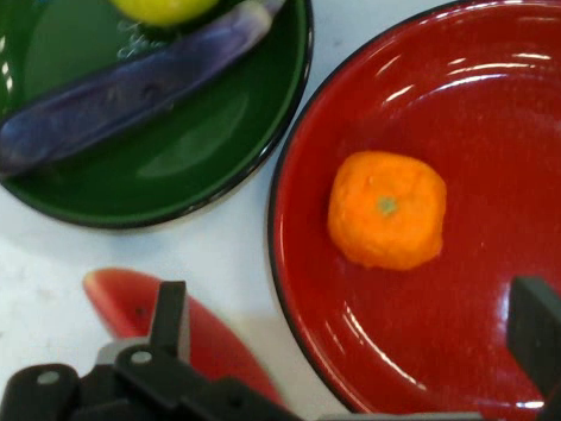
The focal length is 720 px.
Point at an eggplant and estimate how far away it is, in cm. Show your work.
Location: (117, 100)
Edge pixels: (127, 60), (152, 115)
Apparent size = sqrt((152 - 127)^2 + (115 - 60)^2) = 60 px
Physical size ≈ 3.5 cm
Distance from the camera = focal length * physical size / apparent size = 720 * 3.5 / 60 = 42.0 cm
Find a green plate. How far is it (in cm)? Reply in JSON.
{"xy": [33, 22], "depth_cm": 47.4}
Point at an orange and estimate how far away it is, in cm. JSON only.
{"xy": [386, 209], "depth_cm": 35.0}
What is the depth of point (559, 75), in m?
0.393
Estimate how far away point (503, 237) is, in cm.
38.4
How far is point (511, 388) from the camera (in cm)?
36.8
